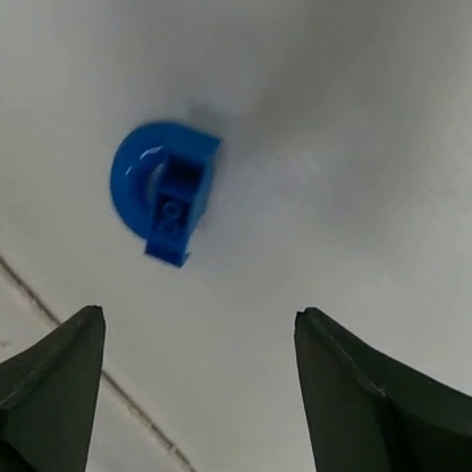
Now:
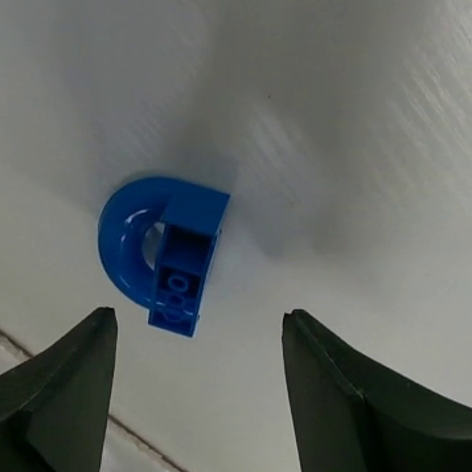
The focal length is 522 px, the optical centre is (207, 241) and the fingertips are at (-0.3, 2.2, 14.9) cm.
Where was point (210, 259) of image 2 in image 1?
[201, 189]
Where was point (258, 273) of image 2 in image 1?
[254, 218]
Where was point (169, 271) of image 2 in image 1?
[164, 200]
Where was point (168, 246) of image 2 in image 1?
[166, 176]
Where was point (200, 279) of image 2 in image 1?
[190, 206]
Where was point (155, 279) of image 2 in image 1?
[152, 212]
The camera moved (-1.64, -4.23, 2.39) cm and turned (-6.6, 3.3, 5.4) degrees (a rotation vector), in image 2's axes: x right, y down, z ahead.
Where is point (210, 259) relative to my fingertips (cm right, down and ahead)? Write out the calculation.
In image 1: (201, 189)
Lens distortion: small
Corrected for the turn = (201, 189) rotated by (6.6, -3.3, -5.4) degrees = (163, 129)
Parallax in y = 129 − 259 = -130 px
Pixels from centre = 129 − 241 = -112 px
Depth = (focal length × move down − pixels from centre × move ahead) / parallax = (522 × (-4.23) − (-112) × 2.39) / (-130) = (-2208.06 − (-267.68)) / (-130) = -1940.38 / (-130) = 14.9 cm
Right of the camera = (x − centre x) × depth / focal length = (210 − 207) × 14.9 / 522 = 0.1 cm
Down from the camera = (y − centre y) × depth / focal length = (259 − 241) × 14.9 / 522 = 0.5 cm
From the fingertips = (right, down, depth) − fingertips = (0.1, 0.5, 14.9) − (-0.3, 2.2, 14.9) = (0.4, -1.7, 0.0) cm
Between the fingers? maybe
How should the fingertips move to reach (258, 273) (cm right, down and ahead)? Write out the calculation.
In image 1: (254, 218)
Lens distortion: small
Corrected for the turn = (254, 218) rotated by (6.6, -3.3, -5.4) degrees = (219, 154)
Parallax in y = 154 − 273 = -119 px
Pixels from centre = 154 − 241 = -87 px
Depth = (focal length × move down − pixels from centre × move ahead) / parallax = (522 × (-4.23) − (-87) × 2.39) / (-119) = (-2208.06 − (-207.93)) / (-119) = -2000.13 / (-119) = 16.8 cm
Right of the camera = (x − centre x) × depth / focal length = (258 − 207) × 16.8 / 522 = 1.6 cm
Down from the camera = (y − centre y) × depth / focal length = (273 − 241) × 16.8 / 522 = 1.0 cm
From the fingertips = (right, down, depth) − fingertips = (1.6, 1.0, 16.8) − (-0.3, 2.2, 14.9) = (1.9, -1.2, 1.9) cm
Between the fingers? no
